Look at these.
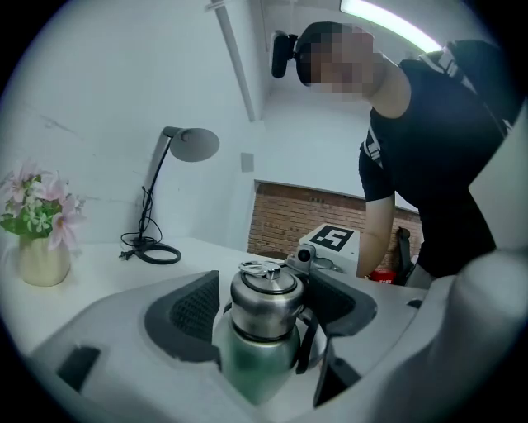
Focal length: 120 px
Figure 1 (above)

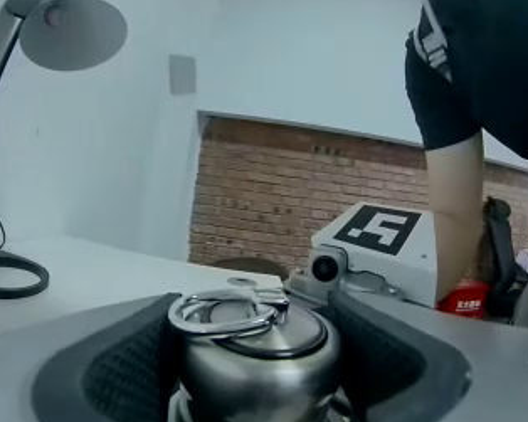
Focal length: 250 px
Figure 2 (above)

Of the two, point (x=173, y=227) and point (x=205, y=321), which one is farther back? Point (x=173, y=227)
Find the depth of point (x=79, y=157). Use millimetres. 647 mm
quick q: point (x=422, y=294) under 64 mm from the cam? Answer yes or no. No
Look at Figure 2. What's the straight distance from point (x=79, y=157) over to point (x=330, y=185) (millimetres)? 1383 mm
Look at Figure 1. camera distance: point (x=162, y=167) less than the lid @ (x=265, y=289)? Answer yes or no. No
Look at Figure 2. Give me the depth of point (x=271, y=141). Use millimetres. 1570 mm
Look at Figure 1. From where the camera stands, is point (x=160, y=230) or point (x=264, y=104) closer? Point (x=160, y=230)
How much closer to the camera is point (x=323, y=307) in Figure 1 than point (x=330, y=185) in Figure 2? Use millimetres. 1553 mm
